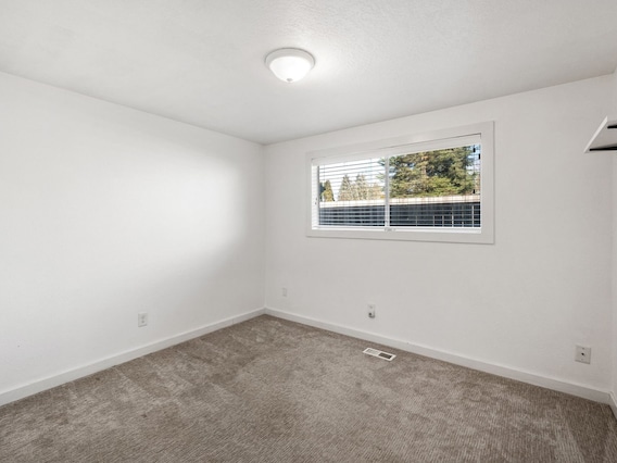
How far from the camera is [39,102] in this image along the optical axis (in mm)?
2321

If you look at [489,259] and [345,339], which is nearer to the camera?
[489,259]

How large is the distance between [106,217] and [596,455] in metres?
3.74

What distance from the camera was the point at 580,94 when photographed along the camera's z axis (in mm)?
2415

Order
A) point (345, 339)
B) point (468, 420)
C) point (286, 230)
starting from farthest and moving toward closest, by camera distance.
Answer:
point (286, 230) → point (345, 339) → point (468, 420)

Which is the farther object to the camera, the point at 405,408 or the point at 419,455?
the point at 405,408

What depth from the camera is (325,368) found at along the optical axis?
9.21 ft

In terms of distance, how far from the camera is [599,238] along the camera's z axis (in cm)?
239

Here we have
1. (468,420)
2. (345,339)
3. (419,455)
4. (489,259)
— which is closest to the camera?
(419,455)

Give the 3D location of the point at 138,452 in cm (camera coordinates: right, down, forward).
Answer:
(-96, 124, 175)

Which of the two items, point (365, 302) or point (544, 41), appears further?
point (365, 302)

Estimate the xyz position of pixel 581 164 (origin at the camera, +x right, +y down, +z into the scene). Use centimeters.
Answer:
(199, -49, 242)

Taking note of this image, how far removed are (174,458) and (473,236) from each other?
274cm

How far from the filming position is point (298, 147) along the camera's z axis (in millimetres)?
4045

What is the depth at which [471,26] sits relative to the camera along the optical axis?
176 centimetres

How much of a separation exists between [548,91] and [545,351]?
6.56 ft

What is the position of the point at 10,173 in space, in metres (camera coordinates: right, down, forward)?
(-2.14, -0.42, 2.20)

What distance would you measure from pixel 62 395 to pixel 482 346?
338cm

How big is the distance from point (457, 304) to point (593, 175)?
139 cm

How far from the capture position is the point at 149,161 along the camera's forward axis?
3.06m

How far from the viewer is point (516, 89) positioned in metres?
2.57

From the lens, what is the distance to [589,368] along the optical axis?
7.92ft

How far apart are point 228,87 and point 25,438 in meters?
2.67
